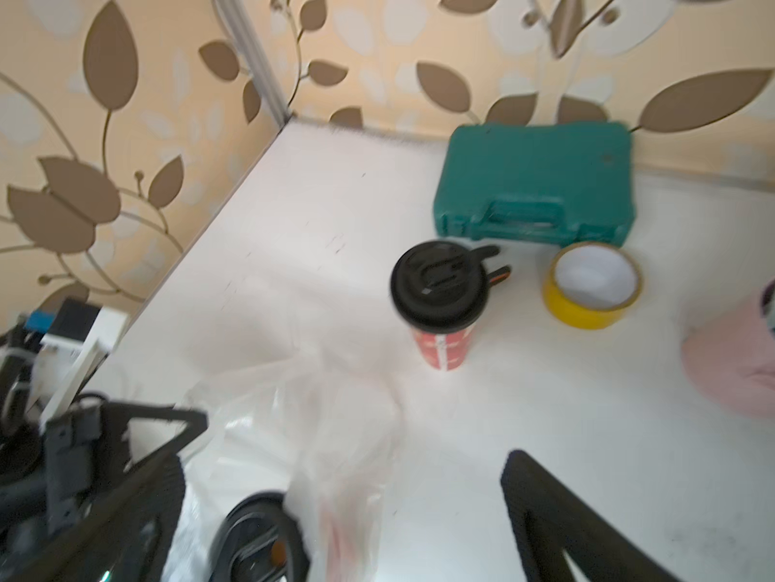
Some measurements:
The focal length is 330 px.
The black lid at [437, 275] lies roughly 22cm from the fingertips.
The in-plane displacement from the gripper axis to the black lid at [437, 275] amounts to 8cm right and 3cm down.
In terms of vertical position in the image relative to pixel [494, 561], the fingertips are further up.
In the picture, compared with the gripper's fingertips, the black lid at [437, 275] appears higher.
